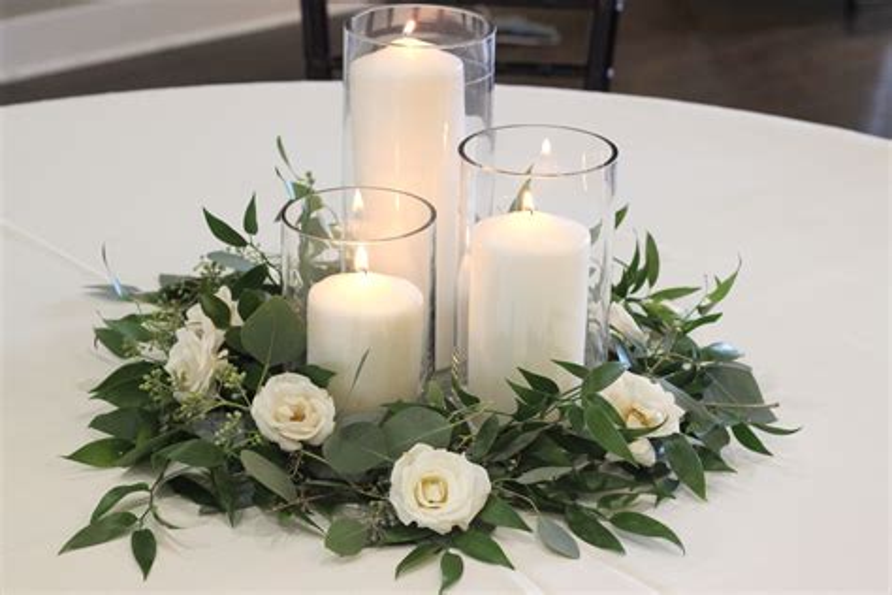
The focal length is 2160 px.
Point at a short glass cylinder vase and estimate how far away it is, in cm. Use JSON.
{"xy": [533, 257], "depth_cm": 133.7}
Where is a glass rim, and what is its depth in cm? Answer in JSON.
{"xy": [533, 174], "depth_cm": 130.2}
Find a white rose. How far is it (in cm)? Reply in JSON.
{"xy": [437, 488], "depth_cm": 126.8}
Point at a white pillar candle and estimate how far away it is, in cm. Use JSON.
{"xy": [413, 149], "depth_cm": 143.3}
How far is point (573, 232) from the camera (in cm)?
135.3
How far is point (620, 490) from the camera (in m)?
1.33
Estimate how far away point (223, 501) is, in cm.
129.0
